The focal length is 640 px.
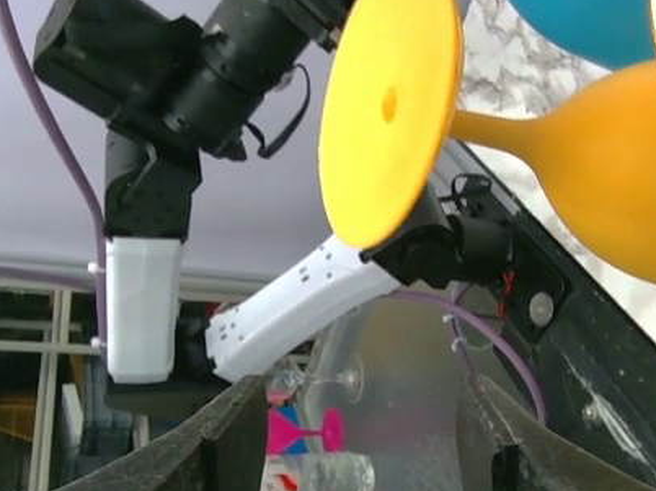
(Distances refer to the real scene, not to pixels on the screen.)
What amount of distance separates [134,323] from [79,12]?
252 millimetres

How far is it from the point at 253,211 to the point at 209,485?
768mm

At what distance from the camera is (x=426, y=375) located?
0.723 meters

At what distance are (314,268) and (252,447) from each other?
45.5 centimetres

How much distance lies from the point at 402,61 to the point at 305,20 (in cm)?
23.9

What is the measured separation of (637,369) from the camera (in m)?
0.443

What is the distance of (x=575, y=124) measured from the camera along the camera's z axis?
0.616 ft

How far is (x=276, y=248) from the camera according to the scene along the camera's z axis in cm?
89.3

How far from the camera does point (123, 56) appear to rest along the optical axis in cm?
39.6

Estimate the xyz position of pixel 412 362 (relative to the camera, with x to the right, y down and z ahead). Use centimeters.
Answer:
(10.1, 14.2, 76.0)

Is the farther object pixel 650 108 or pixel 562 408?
pixel 562 408

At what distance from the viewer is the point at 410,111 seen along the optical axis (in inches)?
6.04

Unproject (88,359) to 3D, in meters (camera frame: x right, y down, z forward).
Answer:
(-0.963, 0.467, 2.665)

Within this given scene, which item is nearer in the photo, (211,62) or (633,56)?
(633,56)

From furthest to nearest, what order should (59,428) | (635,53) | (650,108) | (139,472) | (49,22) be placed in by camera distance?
(59,428), (49,22), (635,53), (650,108), (139,472)

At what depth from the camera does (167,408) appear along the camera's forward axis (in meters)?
0.594

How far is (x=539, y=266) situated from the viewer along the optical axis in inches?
21.84

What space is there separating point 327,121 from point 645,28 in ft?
0.455

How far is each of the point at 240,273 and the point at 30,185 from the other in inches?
10.78

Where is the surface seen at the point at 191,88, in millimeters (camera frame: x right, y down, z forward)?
(-84, -96, 419)

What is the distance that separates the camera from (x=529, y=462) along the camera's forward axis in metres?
0.087

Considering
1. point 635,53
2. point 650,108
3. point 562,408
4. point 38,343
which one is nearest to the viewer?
point 650,108

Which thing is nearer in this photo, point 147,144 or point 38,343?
point 147,144
